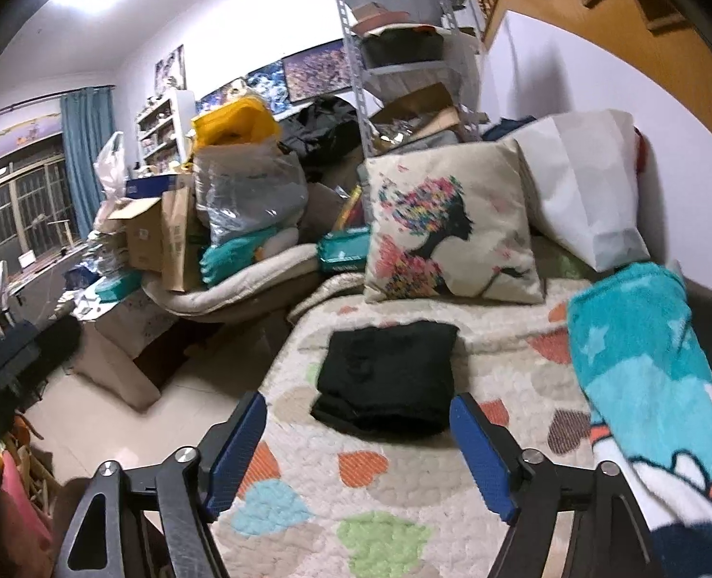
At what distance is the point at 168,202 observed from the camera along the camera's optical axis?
82.0 cm

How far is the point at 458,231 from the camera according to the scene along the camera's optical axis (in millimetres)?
545

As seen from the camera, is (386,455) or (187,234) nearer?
(386,455)

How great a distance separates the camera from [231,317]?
77.9 centimetres

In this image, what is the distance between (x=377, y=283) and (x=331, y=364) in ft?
0.93

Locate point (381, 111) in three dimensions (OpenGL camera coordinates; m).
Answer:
(0.097, 0.695, -1.000)

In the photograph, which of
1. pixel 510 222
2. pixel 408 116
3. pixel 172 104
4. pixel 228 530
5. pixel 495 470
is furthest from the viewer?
pixel 172 104

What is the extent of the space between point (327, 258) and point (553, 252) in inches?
22.25

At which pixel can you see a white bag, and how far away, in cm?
(582,187), 43.9 cm

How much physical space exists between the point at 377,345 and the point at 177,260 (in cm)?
75.2

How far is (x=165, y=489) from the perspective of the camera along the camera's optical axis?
52 mm

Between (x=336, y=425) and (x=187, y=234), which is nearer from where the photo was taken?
(x=336, y=425)

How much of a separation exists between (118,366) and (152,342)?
0.20 m

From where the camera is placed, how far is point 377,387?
1.165 ft

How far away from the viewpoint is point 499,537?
0.609ft

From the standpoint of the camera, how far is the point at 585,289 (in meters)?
0.49

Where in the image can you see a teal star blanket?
(650, 369)

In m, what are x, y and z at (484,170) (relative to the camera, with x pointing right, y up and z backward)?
(0.267, 0.255, -0.547)

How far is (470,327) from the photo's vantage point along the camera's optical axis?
0.50m
